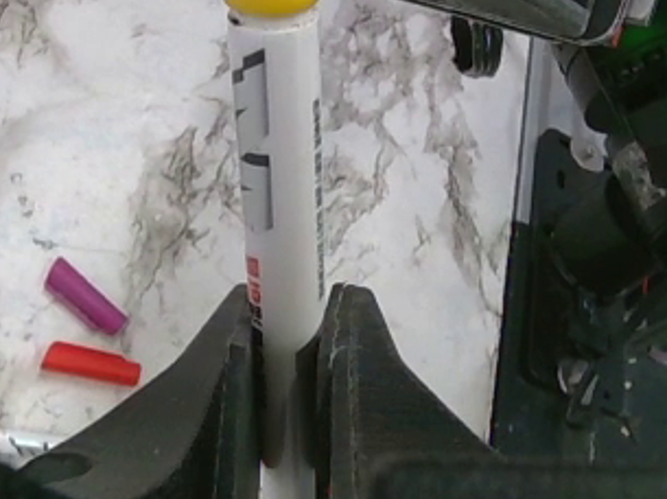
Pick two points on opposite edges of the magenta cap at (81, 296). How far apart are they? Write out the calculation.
Physical span ~ 4.0 cm
Edge pixels: (51, 269), (120, 330)
Span in pixels = sqrt((120 - 51)**2 + (330 - 269)**2) = 92 px
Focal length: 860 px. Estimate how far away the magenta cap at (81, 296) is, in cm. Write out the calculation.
Distance = focal length * physical span / span in pixels = 860 * 4.0 / 92 = 37.4 cm
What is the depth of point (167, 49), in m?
0.487
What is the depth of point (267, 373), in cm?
11.7
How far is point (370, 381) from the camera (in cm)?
9.8
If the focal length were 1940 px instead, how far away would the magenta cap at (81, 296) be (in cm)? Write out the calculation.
Distance = focal length * physical span / span in pixels = 1940 * 4.0 / 92 = 84.3 cm
